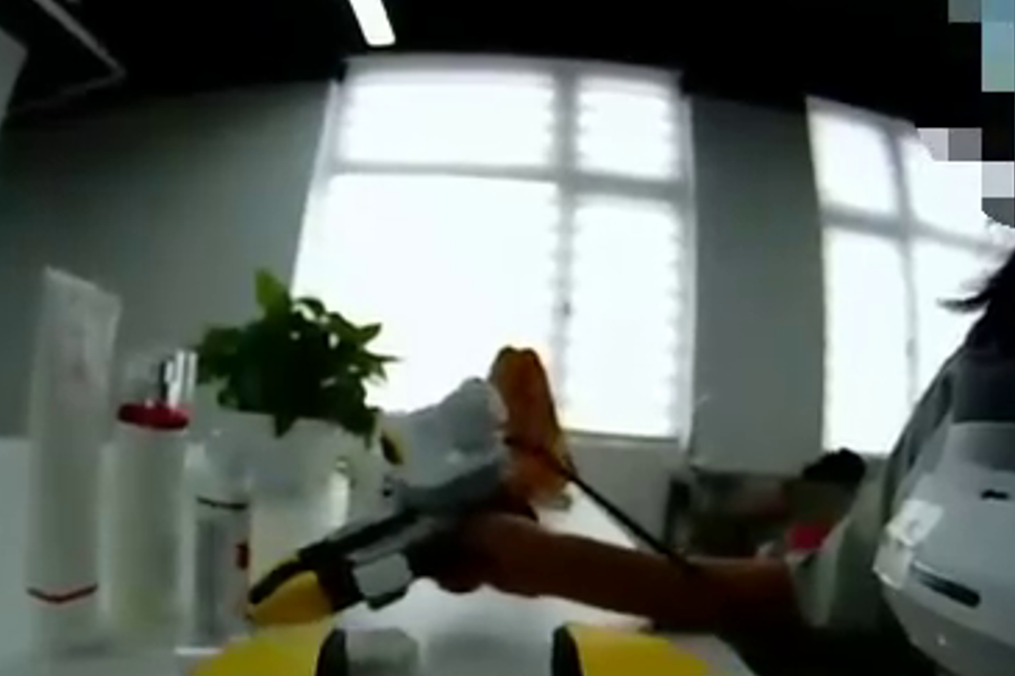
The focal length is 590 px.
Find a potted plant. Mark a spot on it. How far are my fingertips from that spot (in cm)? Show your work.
Where the fingertips would meet: pixel (423, 587), depth ≈ 12.4 cm
Potted plant: pixel (290, 368), depth ≈ 98.1 cm
Forward = object depth - fingertip depth = 98.1 - 12.4 = 85.7 cm
Right of the fingertips ≈ -24.2 cm
Down from the fingertips ≈ -3.4 cm
Total distance = √(forward² + right² + down²) = √(85.7² + (-24.2)² + (-3.4)²) = 89.1 cm
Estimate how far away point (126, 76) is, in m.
2.800
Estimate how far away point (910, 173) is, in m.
2.214
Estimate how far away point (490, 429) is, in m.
0.362
